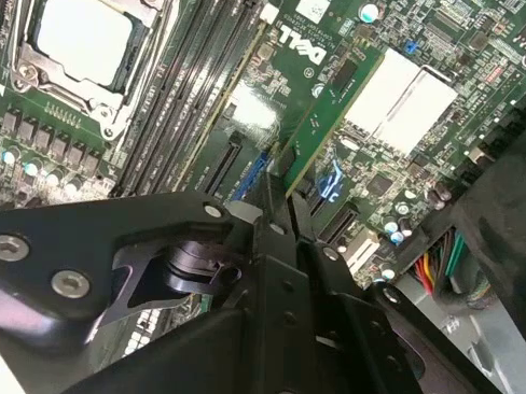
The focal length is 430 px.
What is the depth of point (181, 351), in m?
0.075
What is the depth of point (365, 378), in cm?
8.1
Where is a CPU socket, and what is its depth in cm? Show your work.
Pixel: (101, 22)
Edges: (30, 5), (157, 60)
Size in pixels = sqrt((157 - 30)^2 + (60 - 5)^2) = 138 px
Physical size ≈ 7.0 cm
Distance = focal length * physical size / size in pixels = 430 * 7.0 / 138 = 21.8 cm
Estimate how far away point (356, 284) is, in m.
0.122
